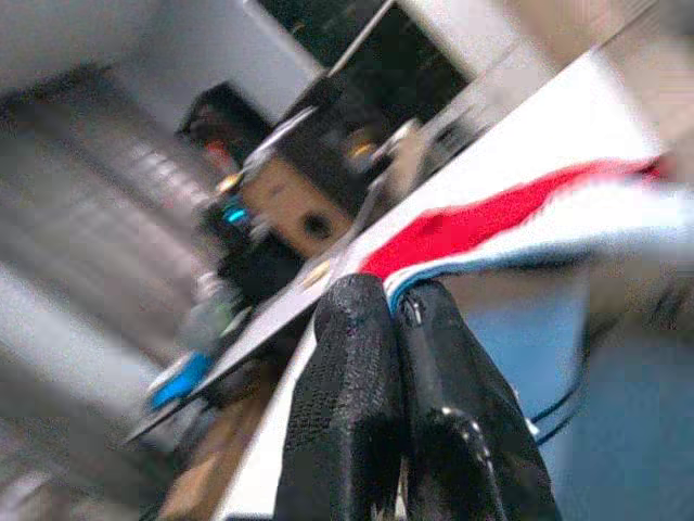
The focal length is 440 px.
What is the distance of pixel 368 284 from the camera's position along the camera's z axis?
0.279ft

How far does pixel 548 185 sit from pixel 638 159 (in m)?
0.095

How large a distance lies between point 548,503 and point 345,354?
0.035 metres

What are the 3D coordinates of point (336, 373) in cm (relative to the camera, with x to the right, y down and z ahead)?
(-0.2, 1.7, 6.4)

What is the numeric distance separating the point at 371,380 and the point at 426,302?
0.070 ft

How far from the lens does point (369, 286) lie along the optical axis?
8.4cm

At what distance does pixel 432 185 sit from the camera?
0.978m

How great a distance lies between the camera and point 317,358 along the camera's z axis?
2.71 inches

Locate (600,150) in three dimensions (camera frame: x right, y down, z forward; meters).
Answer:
(0.303, -0.132, 0.525)

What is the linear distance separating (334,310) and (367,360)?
0.049ft

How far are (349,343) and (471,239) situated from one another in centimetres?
44.8

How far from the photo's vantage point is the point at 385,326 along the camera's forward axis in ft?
0.240

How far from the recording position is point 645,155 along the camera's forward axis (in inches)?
17.51

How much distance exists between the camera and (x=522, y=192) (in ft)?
1.606

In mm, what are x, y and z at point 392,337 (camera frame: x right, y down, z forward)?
(7, 13, 73)

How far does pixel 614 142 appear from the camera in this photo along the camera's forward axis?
1.676 ft

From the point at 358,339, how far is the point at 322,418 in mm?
14

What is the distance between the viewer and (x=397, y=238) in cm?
68.2
